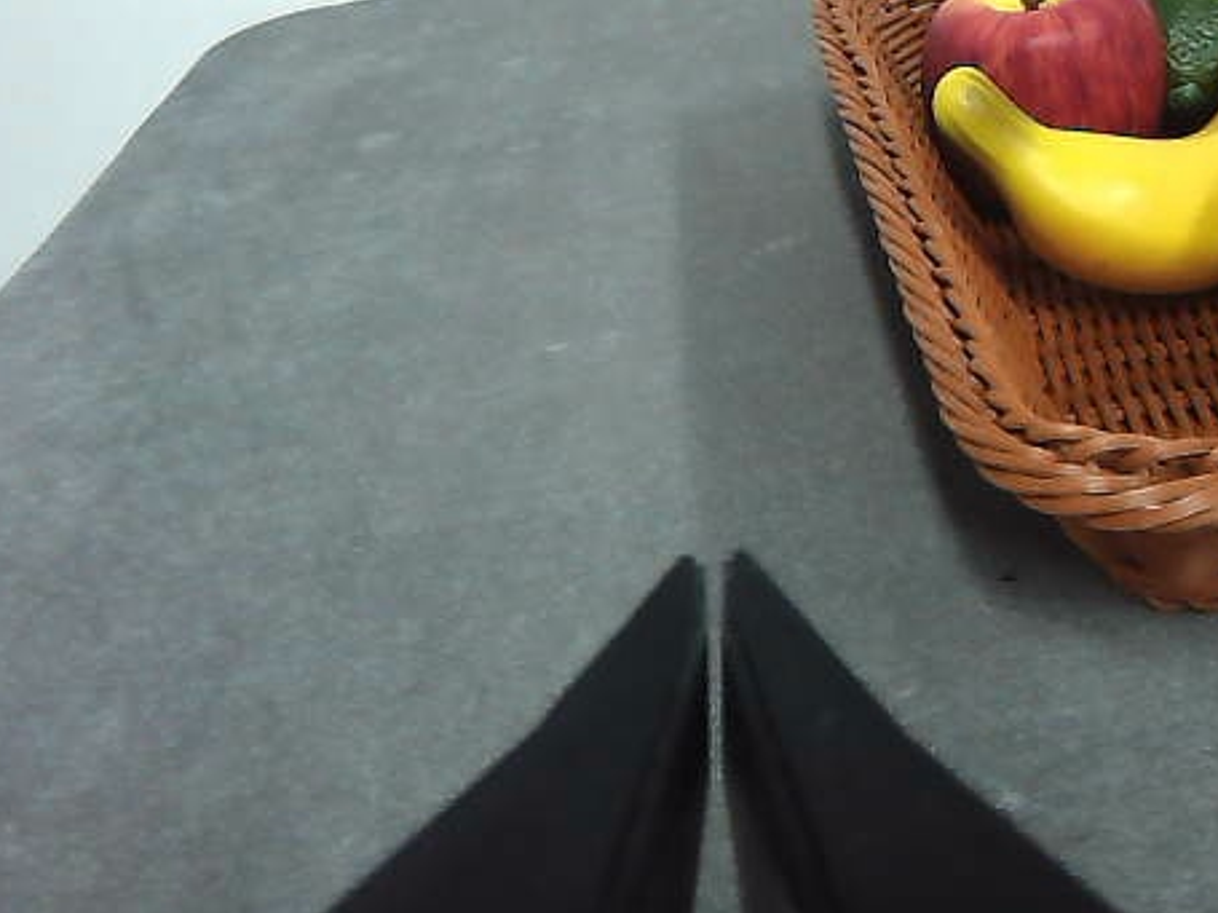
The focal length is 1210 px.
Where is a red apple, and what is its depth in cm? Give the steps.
Position in the image: (1061, 28)
Edges: (939, 7), (1163, 62)
Apparent span = √((1163 − 939)² + (62 − 7)²) = 231 px
Real span ≈ 6.4 cm
Depth = focal length × real span ÷ apparent span = 1210 × 6.4 ÷ 231 = 33.5 cm
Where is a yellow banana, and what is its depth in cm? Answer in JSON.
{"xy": [1139, 215], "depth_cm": 29.5}
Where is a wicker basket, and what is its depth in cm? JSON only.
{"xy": [1173, 485], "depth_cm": 20.2}
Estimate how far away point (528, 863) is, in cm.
7.3
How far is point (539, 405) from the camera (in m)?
0.350
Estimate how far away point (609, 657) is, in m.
0.099
